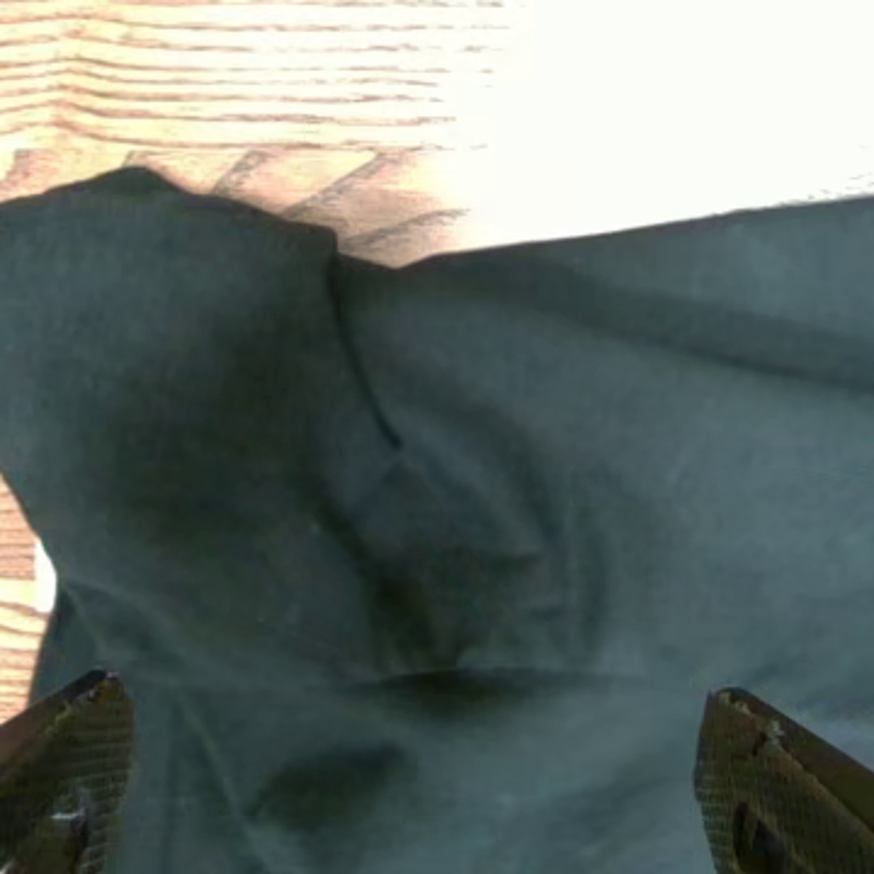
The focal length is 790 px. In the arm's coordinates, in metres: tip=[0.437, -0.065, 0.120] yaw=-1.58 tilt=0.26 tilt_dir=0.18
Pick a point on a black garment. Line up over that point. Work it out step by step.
Black garment: at (474, 498)
Going straight down, the gripper lands at: (439, 478)
Error right in the image ≈ 0.010 m
Error up in the image ≈ -0.006 m
Image right, in the arm's axes = (cos(yaw), sin(yaw)) = (cos(-1.58), sin(-1.58)) = (-0.009, -1.000)
Image up, in the arm's axes = (-sin(yaw), cos(yaw)) = (1.000, -0.009)
Move = error right × image right + error up × image up = 0.010 × (-0.009, -1.000) + (-0.006) × (1.000, -0.009) = (-0.006, -0.010) m
Target = tip + move = (0.437, -0.065) + (-0.006, -0.010) = (0.431, -0.075) m
Distance to move = √((-0.006)² + (-0.010)²) = 0.012 m
Lined up already (within 0.02 m)? 0.012 < 0.02, so yes
